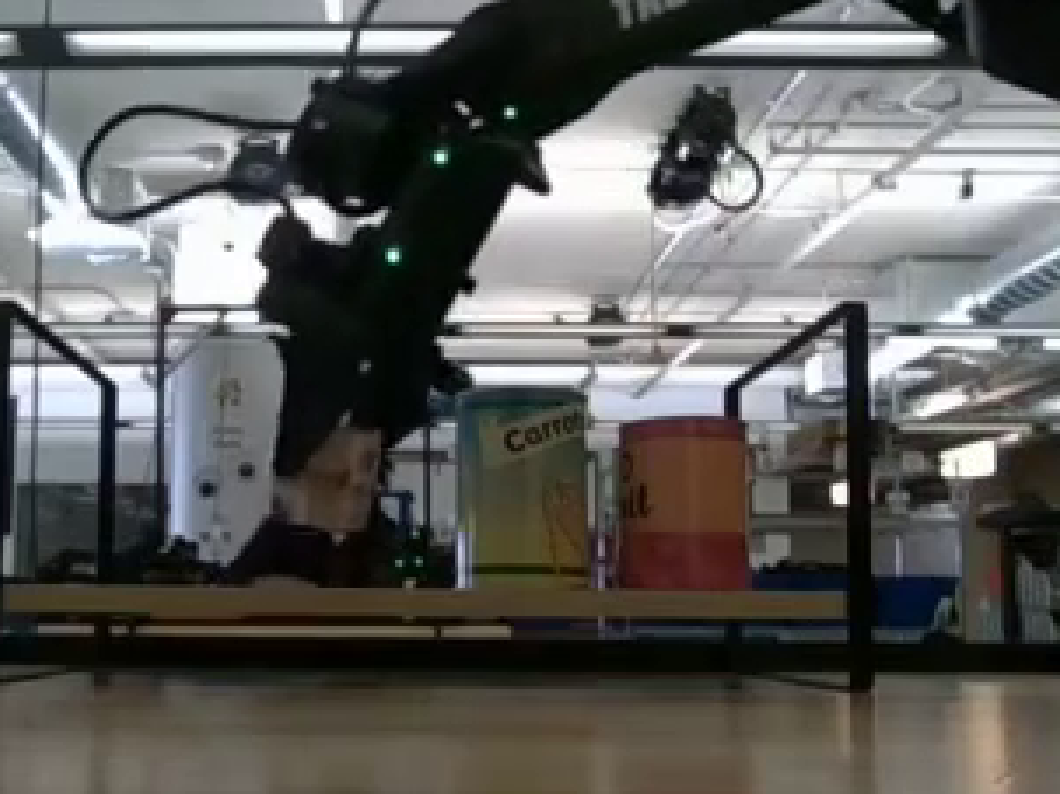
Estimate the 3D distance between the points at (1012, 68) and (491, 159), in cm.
24.6
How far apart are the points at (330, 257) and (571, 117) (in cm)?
15.5
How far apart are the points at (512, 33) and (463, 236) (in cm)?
10.6
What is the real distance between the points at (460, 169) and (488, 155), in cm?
1.7
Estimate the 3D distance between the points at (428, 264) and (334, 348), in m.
0.090
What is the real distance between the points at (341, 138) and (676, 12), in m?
0.193
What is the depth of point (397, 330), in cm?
62.4
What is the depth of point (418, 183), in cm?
62.3
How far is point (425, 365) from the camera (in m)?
0.706
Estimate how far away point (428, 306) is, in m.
0.630
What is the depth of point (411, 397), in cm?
68.4
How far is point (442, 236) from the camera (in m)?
0.628
